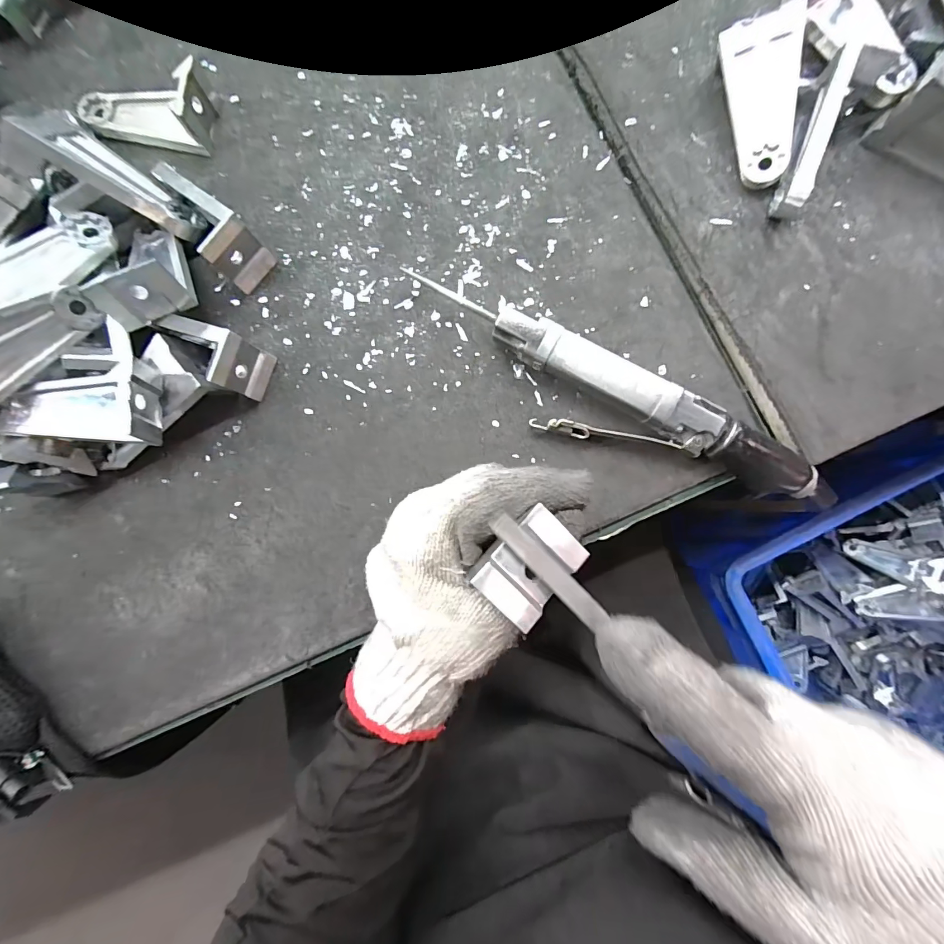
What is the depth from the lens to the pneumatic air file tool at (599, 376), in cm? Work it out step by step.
Opposite edges: (404, 272), (826, 499)
Actual size across the view ≈ 29.3 cm
Size in pixels = sqrt((826 - 404)^2 + (499 - 272)^2) = 479 px
Focal length ≈ 420 px
Distance from the camera = focal length * actual size / size in pixels = 420 * 29.3 / 479 = 25.7 cm
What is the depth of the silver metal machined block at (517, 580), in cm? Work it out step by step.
Opposite edges: (567, 528), (493, 606)
Actual size across the view ≈ 4.5 cm
Size in pixels = sqrt((567 - 493)^2 + (606 - 528)^2) = 108 px
Distance from the camera = focal length * actual size / size in pixels = 420 * 4.5 / 108 = 17.5 cm
